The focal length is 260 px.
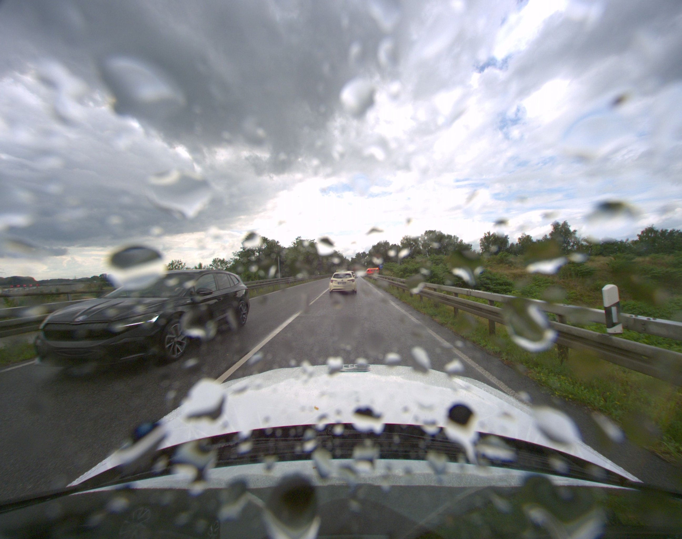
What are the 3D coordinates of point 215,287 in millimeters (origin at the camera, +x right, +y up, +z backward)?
(-3718, -530, -7253)

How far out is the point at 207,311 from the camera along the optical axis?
557 cm

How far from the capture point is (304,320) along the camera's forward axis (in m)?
7.58

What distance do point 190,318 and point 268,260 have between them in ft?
211

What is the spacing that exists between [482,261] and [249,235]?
5792 cm

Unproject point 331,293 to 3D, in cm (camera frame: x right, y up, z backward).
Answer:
(-87, -154, -1595)

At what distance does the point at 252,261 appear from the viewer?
6445 cm

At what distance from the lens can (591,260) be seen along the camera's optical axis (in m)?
60.4

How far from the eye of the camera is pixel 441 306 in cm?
971

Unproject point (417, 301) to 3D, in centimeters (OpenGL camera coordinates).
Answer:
(314, -145, -1121)

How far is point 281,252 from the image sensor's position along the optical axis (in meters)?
70.4

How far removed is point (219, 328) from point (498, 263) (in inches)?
2621

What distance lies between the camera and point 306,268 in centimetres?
5682

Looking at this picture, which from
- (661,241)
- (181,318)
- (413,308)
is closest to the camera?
(181,318)

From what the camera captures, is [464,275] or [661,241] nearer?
[464,275]

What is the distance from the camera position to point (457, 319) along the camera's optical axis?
23.3ft

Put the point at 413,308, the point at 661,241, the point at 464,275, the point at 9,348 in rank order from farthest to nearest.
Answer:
the point at 661,241 → the point at 464,275 → the point at 413,308 → the point at 9,348

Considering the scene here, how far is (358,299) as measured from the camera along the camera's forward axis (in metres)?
13.1

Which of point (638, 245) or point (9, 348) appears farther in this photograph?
point (638, 245)

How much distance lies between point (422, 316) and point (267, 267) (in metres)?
68.4

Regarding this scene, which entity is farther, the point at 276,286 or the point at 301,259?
the point at 301,259

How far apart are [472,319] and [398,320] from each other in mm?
2388

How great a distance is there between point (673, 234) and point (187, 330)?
12453 centimetres
